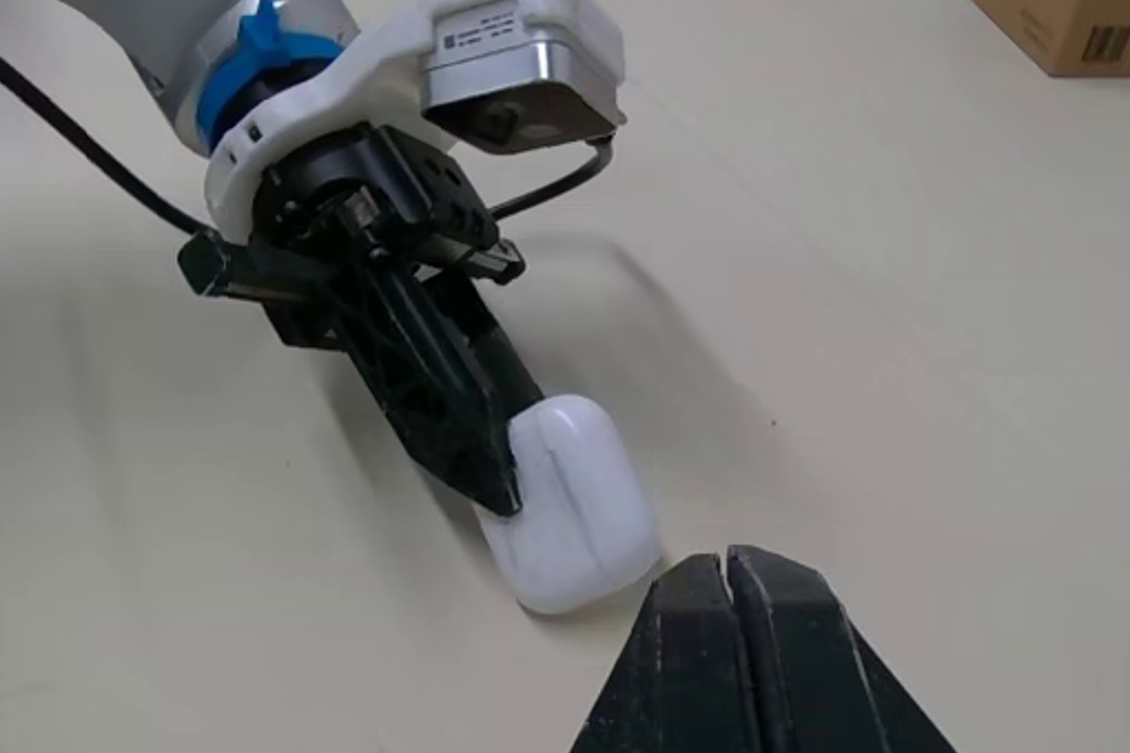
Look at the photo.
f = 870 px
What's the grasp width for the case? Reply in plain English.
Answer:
The case: about 4.2 cm.
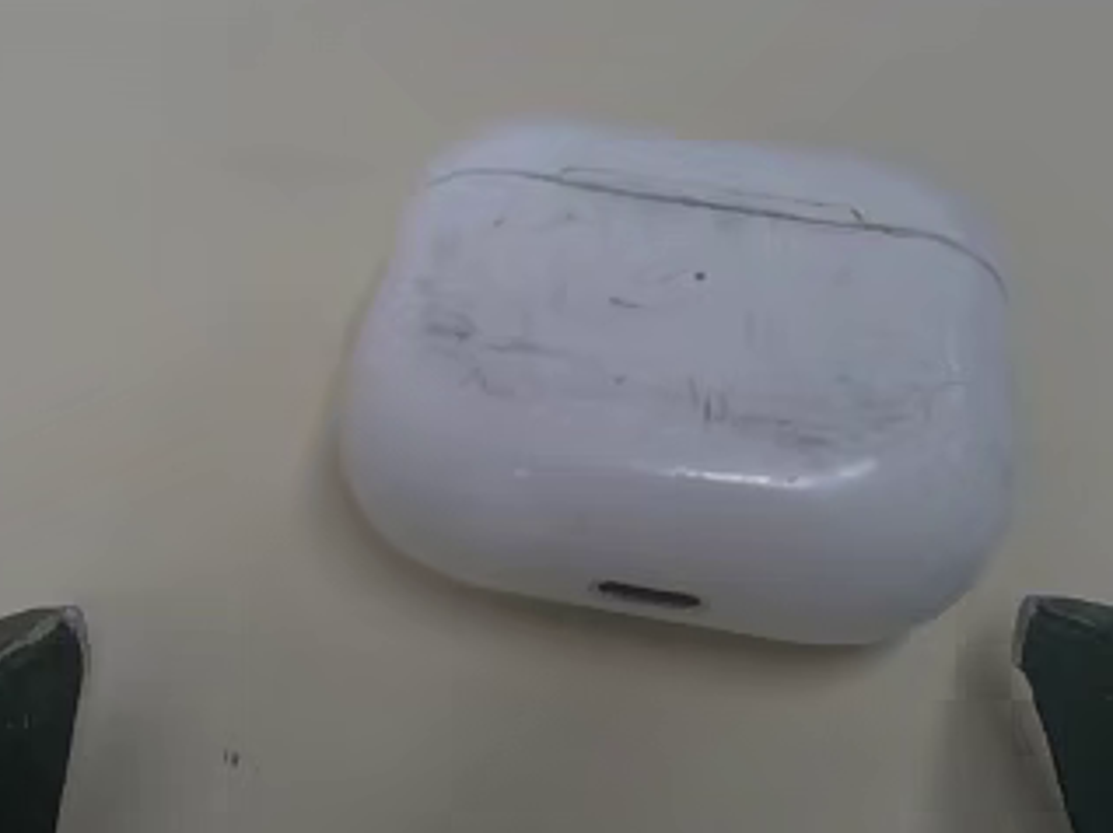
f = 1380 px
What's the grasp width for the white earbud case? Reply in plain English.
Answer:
The white earbud case: about 4.9 cm.
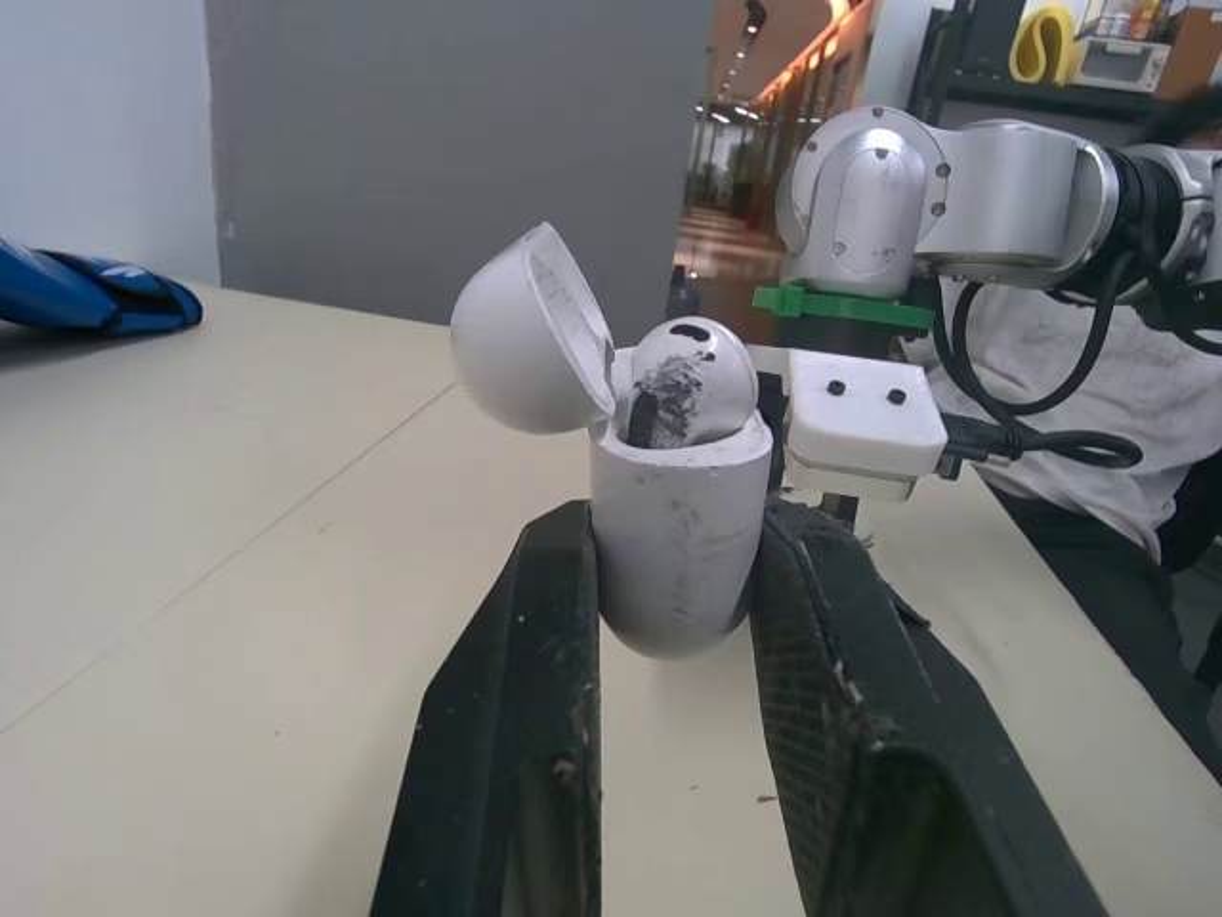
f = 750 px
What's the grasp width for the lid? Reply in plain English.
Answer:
The lid: about 1.7 cm.
